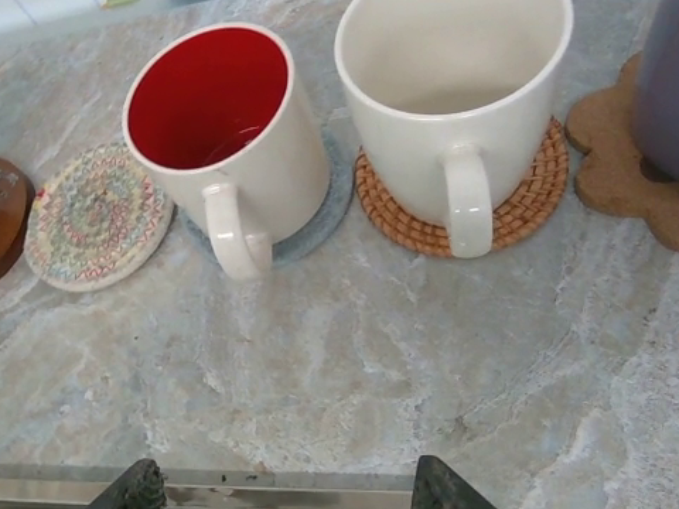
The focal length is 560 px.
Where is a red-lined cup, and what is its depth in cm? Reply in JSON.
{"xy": [221, 129], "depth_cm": 30.9}
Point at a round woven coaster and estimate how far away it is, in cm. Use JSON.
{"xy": [535, 200], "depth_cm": 27.0}
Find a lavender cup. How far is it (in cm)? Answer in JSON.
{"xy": [676, 115], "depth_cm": 22.1}
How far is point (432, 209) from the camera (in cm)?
24.8
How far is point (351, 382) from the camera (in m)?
0.267
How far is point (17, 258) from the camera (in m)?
0.362
